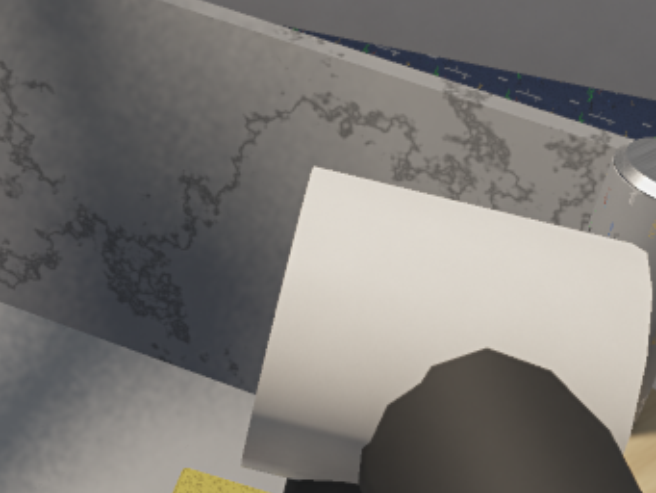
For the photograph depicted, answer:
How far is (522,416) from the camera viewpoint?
0.408m

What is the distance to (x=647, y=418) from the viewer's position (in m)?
0.660

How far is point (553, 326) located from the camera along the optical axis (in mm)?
429

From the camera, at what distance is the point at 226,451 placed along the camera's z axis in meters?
0.900

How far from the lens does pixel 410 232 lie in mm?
440

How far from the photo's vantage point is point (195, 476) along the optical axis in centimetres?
82.8

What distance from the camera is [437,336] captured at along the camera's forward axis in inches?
16.77
